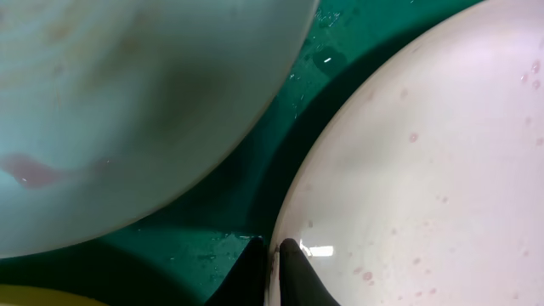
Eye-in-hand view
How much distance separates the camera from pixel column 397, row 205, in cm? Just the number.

10.7

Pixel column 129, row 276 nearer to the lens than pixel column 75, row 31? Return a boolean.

False

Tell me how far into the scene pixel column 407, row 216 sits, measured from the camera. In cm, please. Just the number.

10.9

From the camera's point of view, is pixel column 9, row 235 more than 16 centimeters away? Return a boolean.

False

